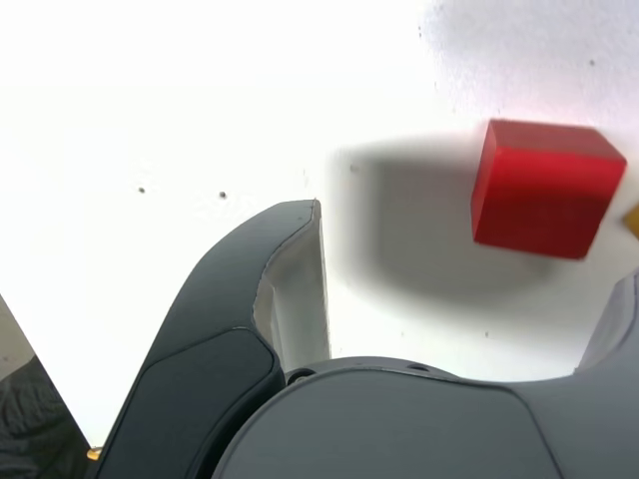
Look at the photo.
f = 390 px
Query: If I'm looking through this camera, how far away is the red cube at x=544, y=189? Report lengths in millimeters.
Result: 132 millimeters.
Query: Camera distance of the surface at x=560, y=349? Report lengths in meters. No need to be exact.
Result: 0.21 meters.
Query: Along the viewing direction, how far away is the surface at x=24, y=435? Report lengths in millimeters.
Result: 902 millimeters.
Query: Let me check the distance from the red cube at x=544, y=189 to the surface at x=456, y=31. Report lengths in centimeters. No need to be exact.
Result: 7 centimeters.
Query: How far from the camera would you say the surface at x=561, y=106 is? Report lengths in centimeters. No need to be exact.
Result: 16 centimeters.
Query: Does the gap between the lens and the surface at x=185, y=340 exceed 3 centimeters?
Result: Yes.
